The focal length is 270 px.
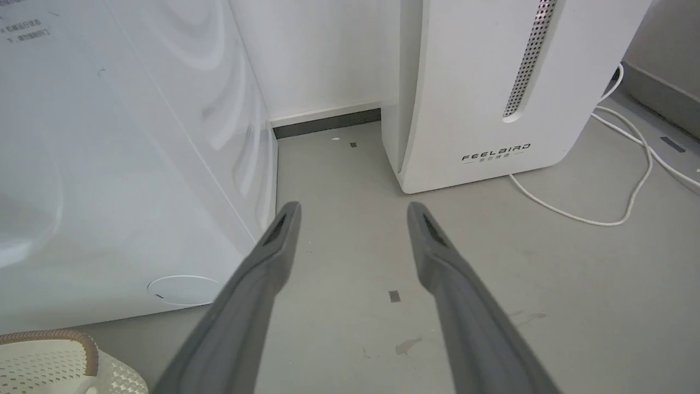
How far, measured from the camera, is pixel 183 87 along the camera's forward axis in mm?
300

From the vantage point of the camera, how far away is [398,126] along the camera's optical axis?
515 millimetres

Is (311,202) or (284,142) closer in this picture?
(311,202)

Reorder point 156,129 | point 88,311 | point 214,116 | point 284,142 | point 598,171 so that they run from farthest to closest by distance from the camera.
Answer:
point 284,142
point 598,171
point 88,311
point 214,116
point 156,129

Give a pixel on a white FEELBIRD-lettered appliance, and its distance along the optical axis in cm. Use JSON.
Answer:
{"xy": [492, 82], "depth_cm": 41.7}

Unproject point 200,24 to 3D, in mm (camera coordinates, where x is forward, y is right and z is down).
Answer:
(389, -219, -251)

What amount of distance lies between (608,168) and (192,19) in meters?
0.884

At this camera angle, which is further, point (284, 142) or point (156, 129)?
point (284, 142)

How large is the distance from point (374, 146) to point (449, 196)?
263 millimetres

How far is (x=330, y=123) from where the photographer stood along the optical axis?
837mm

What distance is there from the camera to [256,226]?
1.524 ft

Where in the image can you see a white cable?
[605,223]

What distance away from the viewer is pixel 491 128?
492 mm

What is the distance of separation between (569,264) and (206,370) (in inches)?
24.20

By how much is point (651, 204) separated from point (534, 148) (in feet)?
0.907

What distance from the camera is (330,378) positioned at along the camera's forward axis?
405mm

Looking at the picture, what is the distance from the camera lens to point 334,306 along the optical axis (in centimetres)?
47.9

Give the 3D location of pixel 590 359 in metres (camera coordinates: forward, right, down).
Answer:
(0.381, 0.359, 0.245)

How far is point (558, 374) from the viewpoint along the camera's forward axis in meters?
0.372
